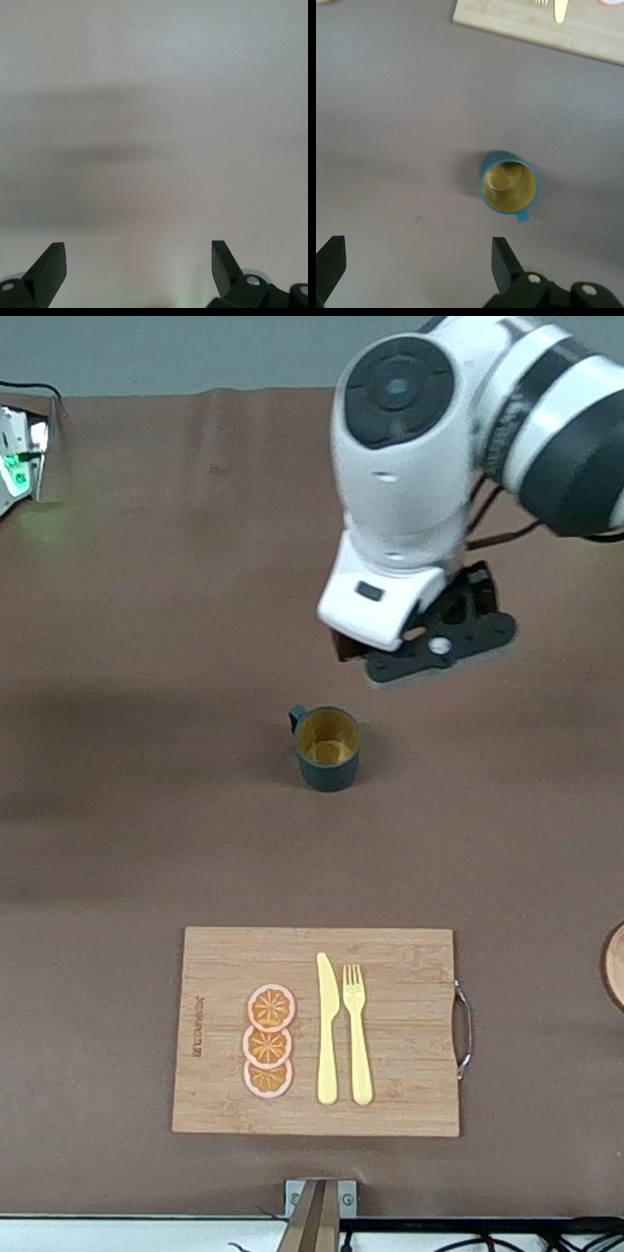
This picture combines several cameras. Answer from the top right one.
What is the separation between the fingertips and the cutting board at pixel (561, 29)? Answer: 39.6 cm
